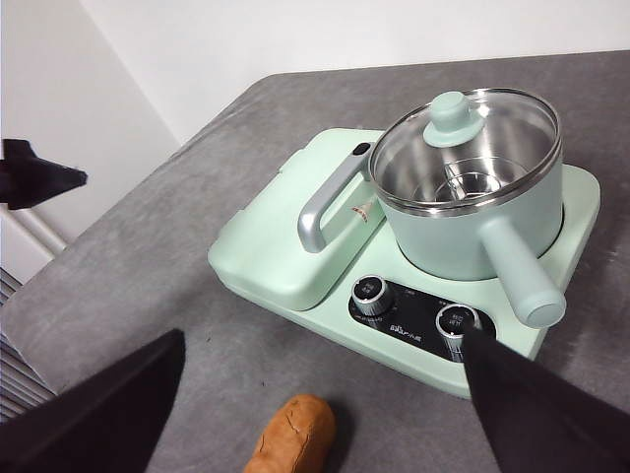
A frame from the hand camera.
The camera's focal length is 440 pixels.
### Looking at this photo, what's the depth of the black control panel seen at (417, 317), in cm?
About 37.8 centimeters.

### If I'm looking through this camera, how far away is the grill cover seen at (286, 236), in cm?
About 47.2 centimeters.

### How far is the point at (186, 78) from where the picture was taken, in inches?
About 52.4 inches.

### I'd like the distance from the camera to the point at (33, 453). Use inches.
About 2.7 inches.

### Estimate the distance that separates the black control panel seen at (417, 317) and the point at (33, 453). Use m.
About 0.336 meters.

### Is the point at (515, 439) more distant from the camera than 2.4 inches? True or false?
True.

